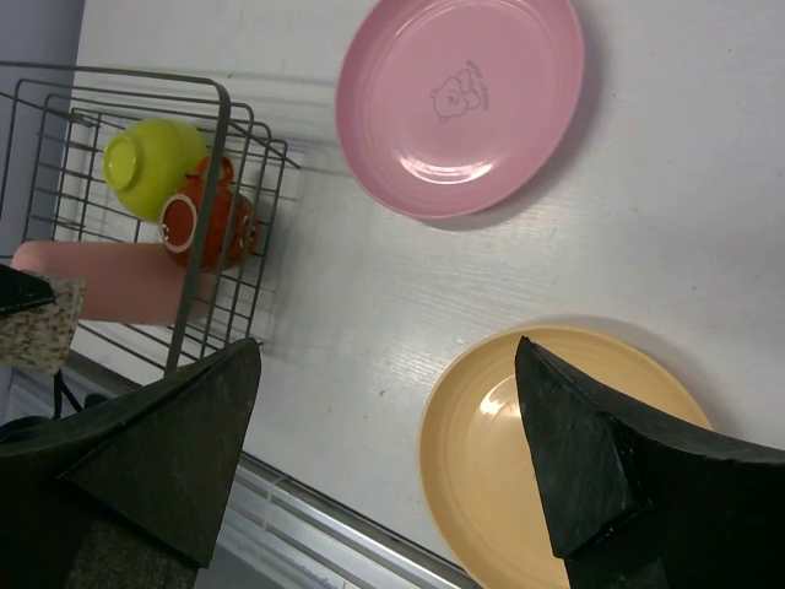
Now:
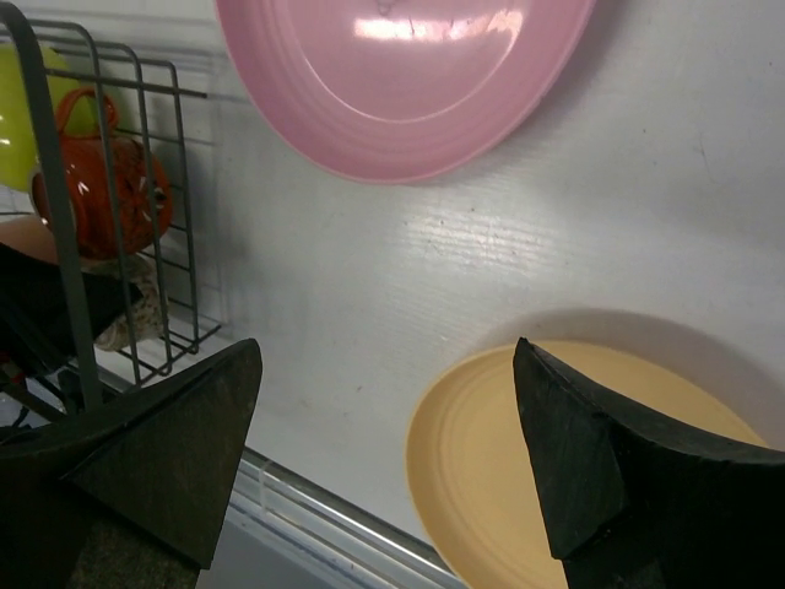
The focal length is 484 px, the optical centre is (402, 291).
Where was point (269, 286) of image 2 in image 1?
[319, 307]
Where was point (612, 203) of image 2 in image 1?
[582, 241]
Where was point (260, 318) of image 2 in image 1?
[305, 335]
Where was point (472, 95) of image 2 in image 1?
[495, 170]
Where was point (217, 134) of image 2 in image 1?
[303, 192]
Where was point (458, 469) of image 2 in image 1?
[459, 459]
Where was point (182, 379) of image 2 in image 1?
on the gripper
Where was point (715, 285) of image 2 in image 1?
[650, 296]
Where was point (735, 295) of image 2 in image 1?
[663, 302]
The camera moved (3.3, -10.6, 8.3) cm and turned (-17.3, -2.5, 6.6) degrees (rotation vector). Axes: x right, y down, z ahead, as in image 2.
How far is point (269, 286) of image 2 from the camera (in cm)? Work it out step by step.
Match in image 1: (319, 307)
Lens distortion: small
With the camera's turn undone = (319, 307) rotated by (17.3, 2.5, -6.6) degrees = (332, 167)
Parallax in y = 167 − 286 = -119 px
Pixels from centre = 167 − 291 = -124 px
Depth = (focal length × move down − pixels from centre × move ahead) / parallax = (484 × (-10.6) − (-124) × 8.3) / (-119) = (-5130.4 − (-1029.2)) / (-119) = -4101.2 / (-119) = 34.5 cm
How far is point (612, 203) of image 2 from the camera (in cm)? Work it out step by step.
Match in image 1: (582, 241)
Lens distortion: small
With the camera's turn undone = (582, 241) rotated by (17.3, 2.5, -6.6) degrees = (607, 56)
Parallax in y = 56 − 203 = -147 px
Pixels from centre = 56 − 291 = -235 px
Depth = (focal length × move down − pixels from centre × move ahead) / parallax = (484 × (-10.6) − (-235) × 8.3) / (-147) = (-5130.4 − (-1950.5)) / (-147) = -3179.9 / (-147) = 21.6 cm
